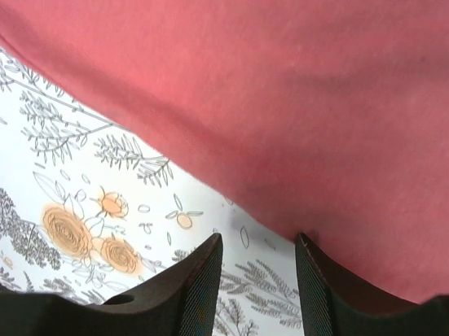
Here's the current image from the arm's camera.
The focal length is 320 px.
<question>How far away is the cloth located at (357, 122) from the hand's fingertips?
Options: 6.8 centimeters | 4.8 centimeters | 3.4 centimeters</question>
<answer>6.8 centimeters</answer>
